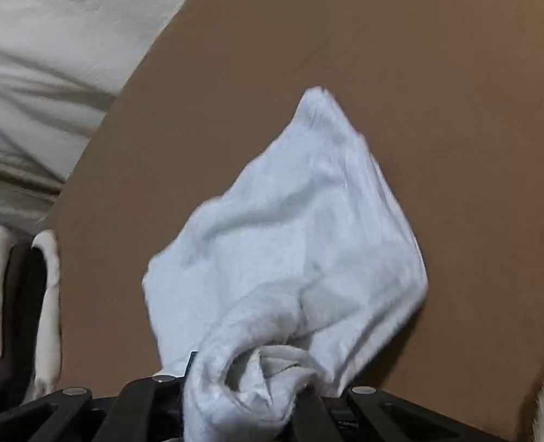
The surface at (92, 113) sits 1.05 m from the camera.
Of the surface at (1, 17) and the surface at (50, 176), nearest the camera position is the surface at (1, 17).
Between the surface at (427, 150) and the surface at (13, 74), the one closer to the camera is the surface at (427, 150).
